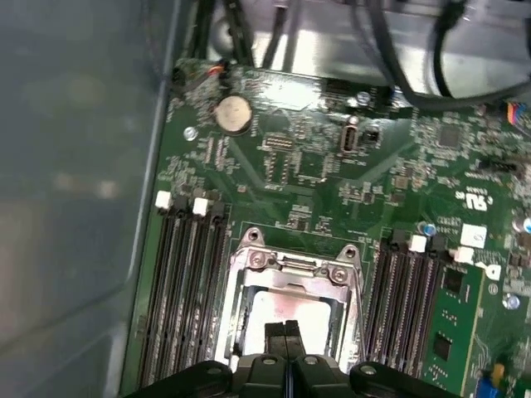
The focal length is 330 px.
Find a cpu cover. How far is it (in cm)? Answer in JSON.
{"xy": [290, 269], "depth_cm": 18.3}
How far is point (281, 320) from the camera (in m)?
0.181
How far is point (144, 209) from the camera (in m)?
0.189
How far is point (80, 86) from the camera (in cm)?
11.8
